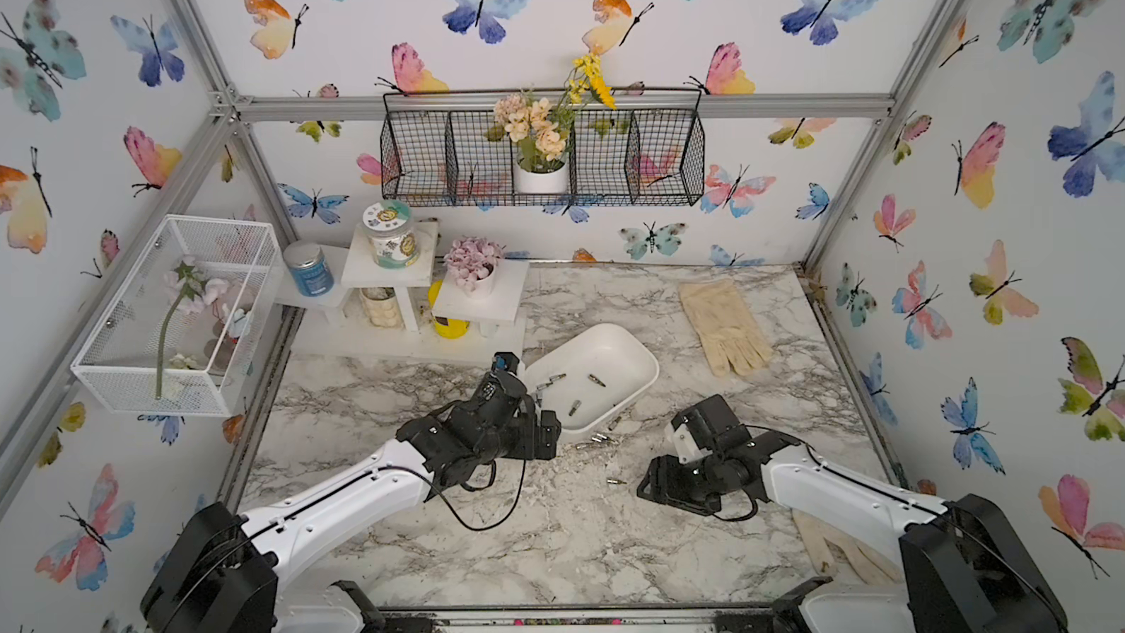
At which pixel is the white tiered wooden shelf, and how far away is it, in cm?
(416, 314), 107.0 cm
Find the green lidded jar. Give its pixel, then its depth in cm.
(394, 240), 85.9 cm
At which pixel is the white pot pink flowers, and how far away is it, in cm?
(473, 261), 88.5 cm
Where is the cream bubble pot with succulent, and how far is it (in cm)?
(381, 305), 105.2 cm
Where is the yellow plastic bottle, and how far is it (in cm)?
(449, 329), 105.2 cm
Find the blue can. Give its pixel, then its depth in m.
(312, 274), 0.921 m
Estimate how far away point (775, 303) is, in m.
1.167
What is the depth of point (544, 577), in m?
0.818
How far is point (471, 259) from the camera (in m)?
0.884
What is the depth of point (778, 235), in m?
1.202
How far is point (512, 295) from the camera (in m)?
0.964
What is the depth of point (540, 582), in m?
0.813
